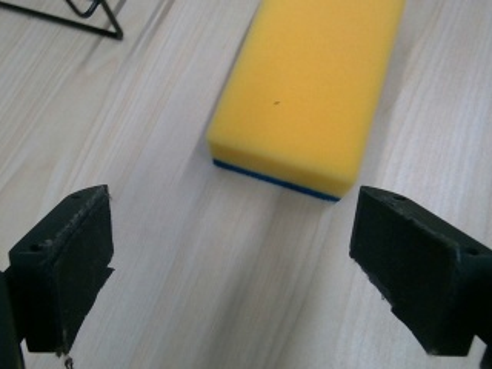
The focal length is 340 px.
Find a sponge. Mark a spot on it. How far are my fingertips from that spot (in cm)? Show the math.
Where the fingertips would meet: at (231, 206), depth ≈ 11.4 cm
Sponge: at (308, 93), depth ≈ 15.4 cm
Ahead = object depth − fingertip depth = 15.4 − 11.4 = 4.0 cm
Right of the fingertips ≈ 3.9 cm
Down from the fingertips ≈ -5.0 cm
Straight-line distance = √(ahead² + right² + down²) = √(4.0² + 3.9² + (-5.0)²) = 7.5 cm
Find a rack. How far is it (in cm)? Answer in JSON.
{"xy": [119, 34], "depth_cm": 21.9}
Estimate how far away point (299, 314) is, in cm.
15.8
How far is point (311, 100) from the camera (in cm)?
15.3
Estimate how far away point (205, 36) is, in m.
0.22
